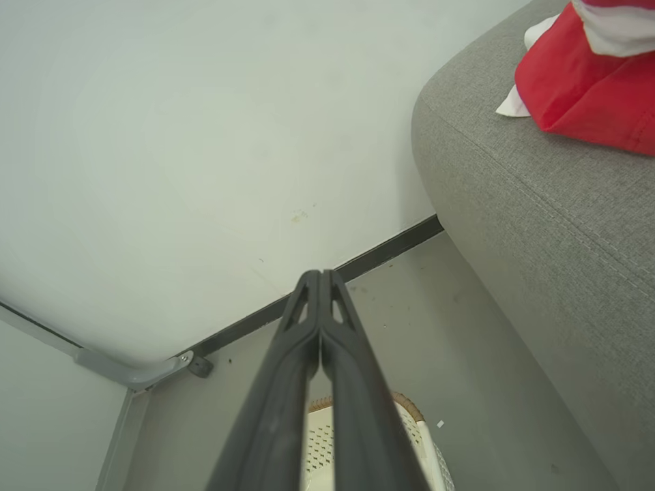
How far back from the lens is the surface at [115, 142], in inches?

21.3 inches

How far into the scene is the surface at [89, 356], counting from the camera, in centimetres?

79.1 centimetres

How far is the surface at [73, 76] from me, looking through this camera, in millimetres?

480 millimetres

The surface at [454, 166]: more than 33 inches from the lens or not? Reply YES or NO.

NO

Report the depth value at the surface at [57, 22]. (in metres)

0.439 metres

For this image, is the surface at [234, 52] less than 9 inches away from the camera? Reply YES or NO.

NO

